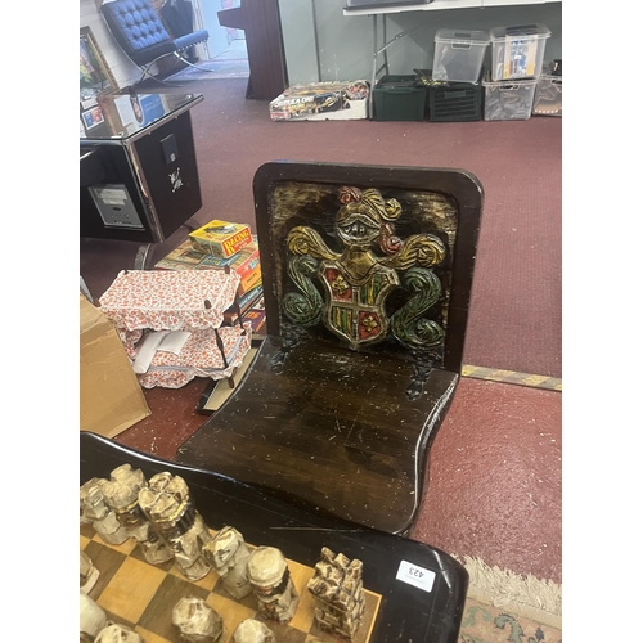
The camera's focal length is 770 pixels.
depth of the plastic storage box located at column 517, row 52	4.50 metres
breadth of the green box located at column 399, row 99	0.33 metres
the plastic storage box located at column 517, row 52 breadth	0.37 metres
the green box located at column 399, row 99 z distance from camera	4.83 metres
